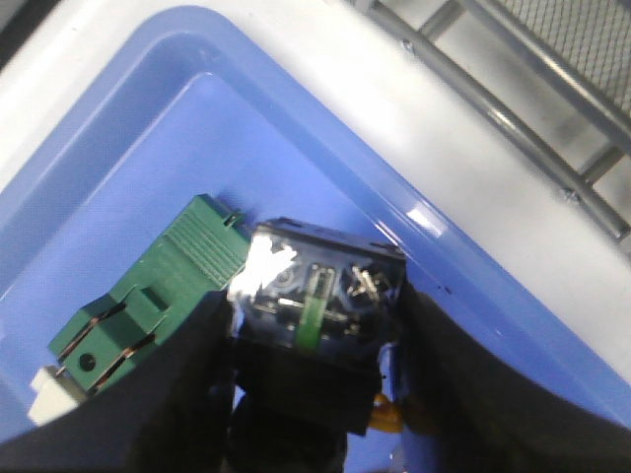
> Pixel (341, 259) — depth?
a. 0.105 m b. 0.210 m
a
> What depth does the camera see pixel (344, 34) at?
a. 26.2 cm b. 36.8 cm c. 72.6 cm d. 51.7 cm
a
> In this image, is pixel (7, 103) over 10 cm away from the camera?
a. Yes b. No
a
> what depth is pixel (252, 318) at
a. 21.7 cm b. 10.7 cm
b
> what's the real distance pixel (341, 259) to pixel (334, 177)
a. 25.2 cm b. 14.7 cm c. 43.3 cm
b
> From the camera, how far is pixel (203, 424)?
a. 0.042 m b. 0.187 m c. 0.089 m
c
